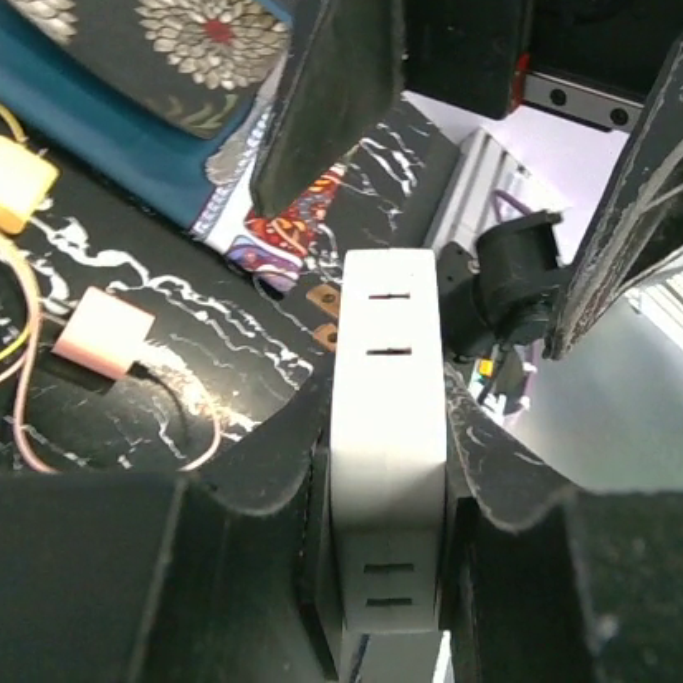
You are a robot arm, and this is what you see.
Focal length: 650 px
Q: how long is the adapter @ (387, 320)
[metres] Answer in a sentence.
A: The object referred to as the adapter @ (387, 320) is roughly 0.066 m long.
